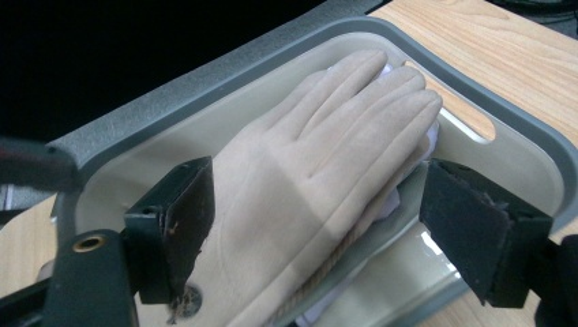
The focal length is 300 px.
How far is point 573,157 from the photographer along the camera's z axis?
13.9cm

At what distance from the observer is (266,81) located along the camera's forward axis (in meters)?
0.234

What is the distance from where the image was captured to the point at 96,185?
0.216m

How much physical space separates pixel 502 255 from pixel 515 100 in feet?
0.867

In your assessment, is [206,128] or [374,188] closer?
[374,188]

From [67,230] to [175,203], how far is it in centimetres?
18.3

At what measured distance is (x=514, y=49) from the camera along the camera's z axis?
0.293 metres

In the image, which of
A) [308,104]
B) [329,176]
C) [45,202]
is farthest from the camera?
[45,202]

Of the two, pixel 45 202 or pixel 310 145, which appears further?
pixel 45 202

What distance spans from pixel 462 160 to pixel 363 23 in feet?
0.414

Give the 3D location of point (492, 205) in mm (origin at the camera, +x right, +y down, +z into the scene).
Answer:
(47, 9, 68)

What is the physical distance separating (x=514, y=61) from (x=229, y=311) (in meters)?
0.334

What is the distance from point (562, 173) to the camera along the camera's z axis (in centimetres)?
14.5

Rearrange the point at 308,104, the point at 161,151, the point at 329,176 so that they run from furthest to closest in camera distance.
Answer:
the point at 161,151
the point at 308,104
the point at 329,176

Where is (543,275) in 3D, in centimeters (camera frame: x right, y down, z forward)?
(5.3, 2.3, 6.1)

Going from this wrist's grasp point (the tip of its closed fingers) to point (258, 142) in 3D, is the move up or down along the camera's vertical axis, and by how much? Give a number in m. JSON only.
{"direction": "up", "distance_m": 0.020}

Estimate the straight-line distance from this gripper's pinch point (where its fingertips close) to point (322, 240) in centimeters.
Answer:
3.8

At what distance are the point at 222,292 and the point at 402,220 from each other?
117 mm

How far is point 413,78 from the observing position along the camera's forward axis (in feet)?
0.544

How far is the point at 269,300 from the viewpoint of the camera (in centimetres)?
13.1

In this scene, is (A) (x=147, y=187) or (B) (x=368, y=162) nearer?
(B) (x=368, y=162)

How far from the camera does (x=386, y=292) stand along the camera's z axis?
202mm

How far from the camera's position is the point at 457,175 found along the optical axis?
80mm

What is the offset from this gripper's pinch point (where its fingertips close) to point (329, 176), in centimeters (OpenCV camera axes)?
(1.1, -0.2, 3.2)

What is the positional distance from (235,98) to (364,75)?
0.343 feet

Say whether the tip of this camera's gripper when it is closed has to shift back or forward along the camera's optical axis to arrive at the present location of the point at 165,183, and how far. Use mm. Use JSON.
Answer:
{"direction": "back", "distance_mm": 42}

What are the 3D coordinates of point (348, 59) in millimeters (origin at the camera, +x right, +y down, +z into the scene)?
(36, -63, 178)
